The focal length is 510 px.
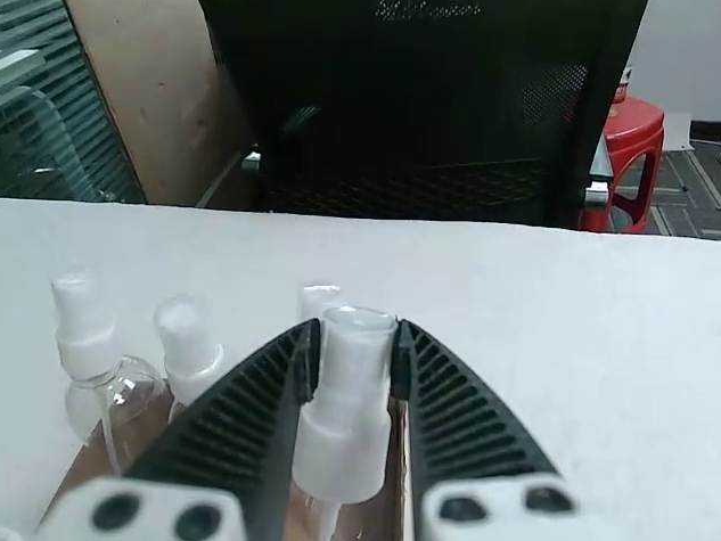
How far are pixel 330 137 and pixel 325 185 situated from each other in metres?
0.076

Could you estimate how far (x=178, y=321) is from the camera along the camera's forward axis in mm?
177

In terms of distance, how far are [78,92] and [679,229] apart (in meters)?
1.571

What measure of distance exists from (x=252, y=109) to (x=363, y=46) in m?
0.179

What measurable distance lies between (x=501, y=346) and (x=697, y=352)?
122 millimetres

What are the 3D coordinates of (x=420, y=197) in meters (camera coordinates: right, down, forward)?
(0.083, -0.100, 0.704)

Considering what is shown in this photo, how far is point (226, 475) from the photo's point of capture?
0.281ft

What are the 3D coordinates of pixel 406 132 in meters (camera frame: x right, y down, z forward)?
(0.057, -0.172, 0.640)

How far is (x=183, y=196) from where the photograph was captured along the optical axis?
128.6 cm

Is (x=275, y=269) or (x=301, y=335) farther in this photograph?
(x=275, y=269)

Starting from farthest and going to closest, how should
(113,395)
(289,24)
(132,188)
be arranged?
(132,188), (289,24), (113,395)

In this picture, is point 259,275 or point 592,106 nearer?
point 259,275

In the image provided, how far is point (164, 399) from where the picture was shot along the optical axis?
239 mm

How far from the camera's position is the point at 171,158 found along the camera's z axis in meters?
1.229

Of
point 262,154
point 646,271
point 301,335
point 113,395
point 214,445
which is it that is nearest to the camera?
point 214,445

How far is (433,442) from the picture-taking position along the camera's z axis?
0.308 ft

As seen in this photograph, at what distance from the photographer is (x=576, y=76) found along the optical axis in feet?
1.853

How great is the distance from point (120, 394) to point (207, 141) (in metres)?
1.265

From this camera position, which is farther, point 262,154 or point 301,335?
point 262,154

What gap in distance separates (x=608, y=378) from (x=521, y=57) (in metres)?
0.380

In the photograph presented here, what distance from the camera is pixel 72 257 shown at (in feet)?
1.500

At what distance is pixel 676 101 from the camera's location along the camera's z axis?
6.279 ft

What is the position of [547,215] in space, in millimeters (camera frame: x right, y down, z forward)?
(257, -75, 703)
